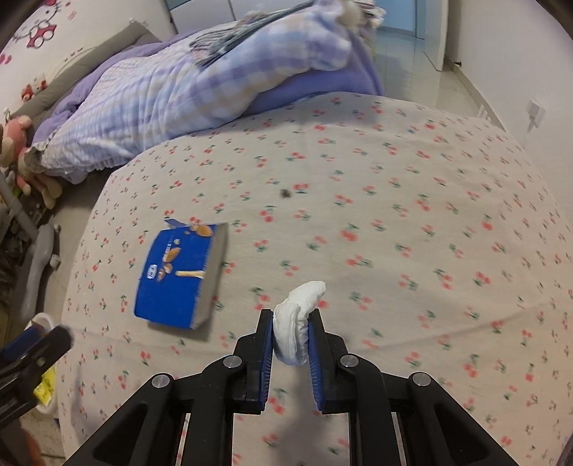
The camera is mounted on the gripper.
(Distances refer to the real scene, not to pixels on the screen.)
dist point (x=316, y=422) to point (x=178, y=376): 11.3 cm.
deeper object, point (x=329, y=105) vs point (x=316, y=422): Point (x=329, y=105).
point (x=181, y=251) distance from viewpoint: 19.1 cm.
